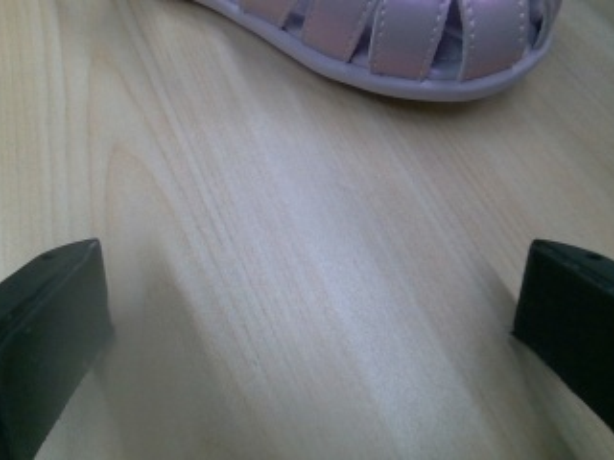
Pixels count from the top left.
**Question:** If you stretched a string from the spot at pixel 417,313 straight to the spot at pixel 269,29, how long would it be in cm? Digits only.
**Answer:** 9.6

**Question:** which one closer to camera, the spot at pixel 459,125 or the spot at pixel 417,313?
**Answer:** spot at pixel 417,313

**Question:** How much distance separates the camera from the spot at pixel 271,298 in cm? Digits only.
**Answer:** 9.9

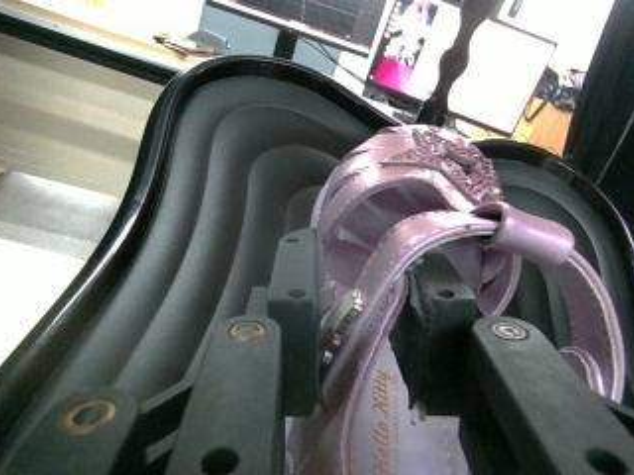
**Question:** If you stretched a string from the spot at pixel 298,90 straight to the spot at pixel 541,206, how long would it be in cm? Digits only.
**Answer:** 16.1

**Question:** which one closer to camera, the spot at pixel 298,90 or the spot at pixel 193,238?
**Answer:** spot at pixel 193,238

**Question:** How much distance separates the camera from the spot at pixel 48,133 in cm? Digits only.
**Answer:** 123.6

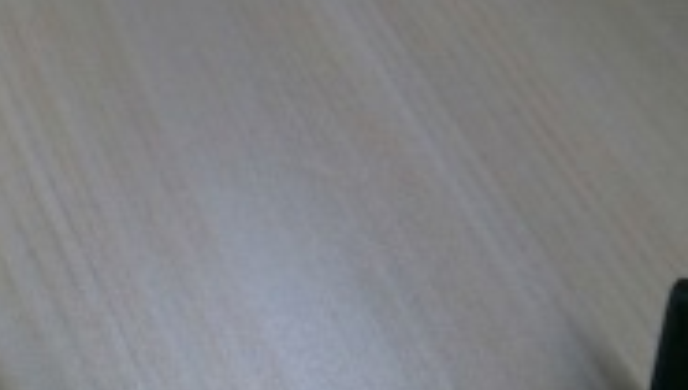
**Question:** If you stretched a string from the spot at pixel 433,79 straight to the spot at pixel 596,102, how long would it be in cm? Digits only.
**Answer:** 2.4

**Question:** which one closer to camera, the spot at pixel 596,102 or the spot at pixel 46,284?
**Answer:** spot at pixel 46,284

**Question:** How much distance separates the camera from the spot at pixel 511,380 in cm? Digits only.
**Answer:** 10.5

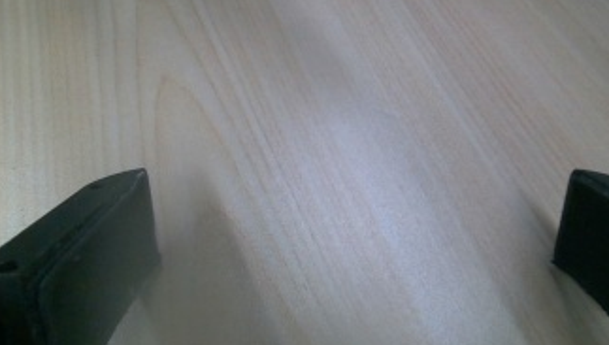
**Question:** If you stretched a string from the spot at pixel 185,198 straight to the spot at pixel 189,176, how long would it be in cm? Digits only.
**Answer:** 0.6

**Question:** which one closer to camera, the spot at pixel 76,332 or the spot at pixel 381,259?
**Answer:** spot at pixel 76,332

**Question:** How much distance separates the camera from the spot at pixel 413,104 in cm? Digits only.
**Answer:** 11.4

